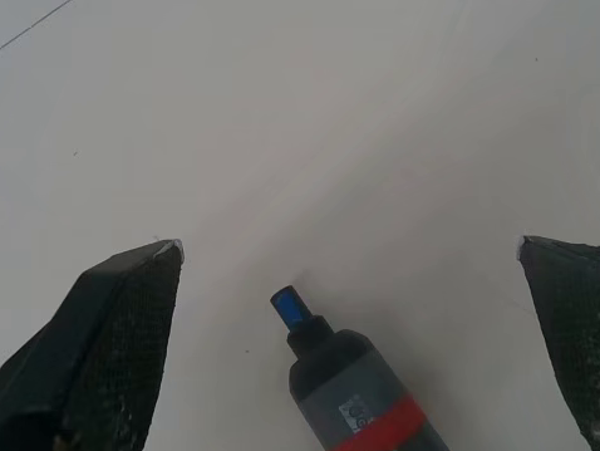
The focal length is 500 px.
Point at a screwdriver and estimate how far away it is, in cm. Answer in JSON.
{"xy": [368, 422], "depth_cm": 14.7}
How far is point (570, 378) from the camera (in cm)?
8.5
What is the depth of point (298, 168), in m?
0.20
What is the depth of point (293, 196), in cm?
19.9
